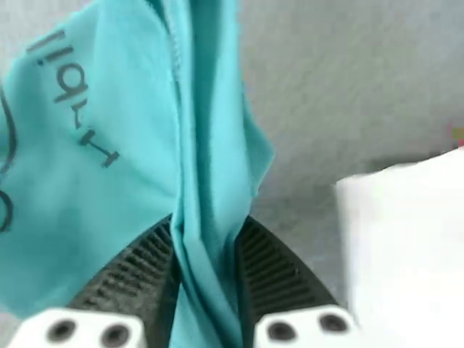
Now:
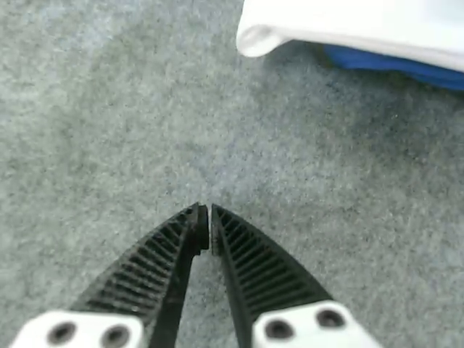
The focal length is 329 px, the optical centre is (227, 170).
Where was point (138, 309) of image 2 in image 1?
on the gripper
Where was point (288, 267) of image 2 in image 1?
on the gripper
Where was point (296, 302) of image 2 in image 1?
on the gripper
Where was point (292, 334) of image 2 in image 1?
on the gripper
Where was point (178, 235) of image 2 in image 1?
on the gripper
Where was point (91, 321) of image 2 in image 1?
on the gripper
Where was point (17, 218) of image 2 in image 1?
out of view
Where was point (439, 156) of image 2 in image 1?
out of view
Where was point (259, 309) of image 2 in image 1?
on the gripper
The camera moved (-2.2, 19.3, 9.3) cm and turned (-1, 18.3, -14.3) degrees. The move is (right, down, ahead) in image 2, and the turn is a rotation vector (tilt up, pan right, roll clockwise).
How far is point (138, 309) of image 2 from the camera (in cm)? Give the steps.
In image 1: it moves with the camera, so can't triangulate
Estimated depth ~ 8.2 cm
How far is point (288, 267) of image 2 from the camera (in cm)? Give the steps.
In image 1: it moves with the camera, so can't triangulate
Estimated depth ~ 9.5 cm
